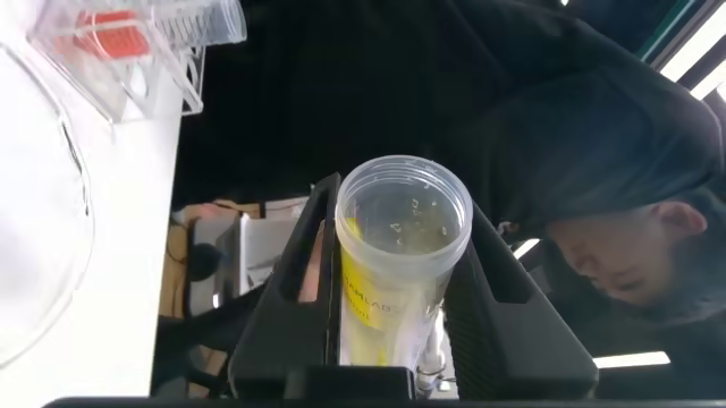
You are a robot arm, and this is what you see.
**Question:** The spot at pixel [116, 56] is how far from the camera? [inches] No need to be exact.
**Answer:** Approximately 10in.

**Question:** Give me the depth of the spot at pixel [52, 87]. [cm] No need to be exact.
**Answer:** 23cm from the camera.

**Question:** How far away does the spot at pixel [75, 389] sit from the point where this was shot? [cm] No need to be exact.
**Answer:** It's about 22cm away.

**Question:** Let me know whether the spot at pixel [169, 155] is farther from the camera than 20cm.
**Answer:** Yes.

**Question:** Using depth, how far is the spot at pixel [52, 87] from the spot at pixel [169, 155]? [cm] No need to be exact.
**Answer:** My estimate is 14cm.

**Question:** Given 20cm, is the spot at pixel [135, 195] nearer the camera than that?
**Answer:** No.

